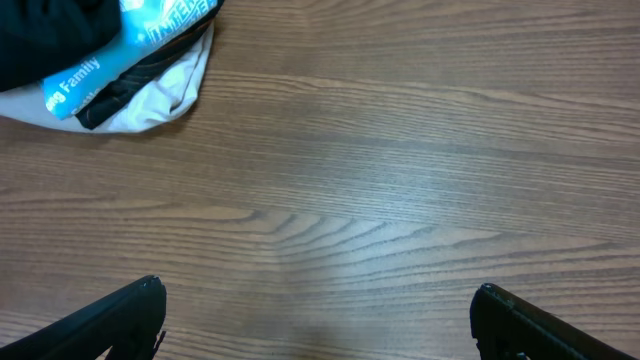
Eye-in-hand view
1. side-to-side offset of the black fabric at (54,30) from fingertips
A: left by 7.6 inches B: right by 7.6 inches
A
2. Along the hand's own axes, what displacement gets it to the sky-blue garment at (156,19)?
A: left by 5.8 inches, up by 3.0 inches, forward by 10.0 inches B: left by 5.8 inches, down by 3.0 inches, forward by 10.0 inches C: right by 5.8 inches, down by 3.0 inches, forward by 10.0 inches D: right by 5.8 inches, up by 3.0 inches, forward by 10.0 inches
A
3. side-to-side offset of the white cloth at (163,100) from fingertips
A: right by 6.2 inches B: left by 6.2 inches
B
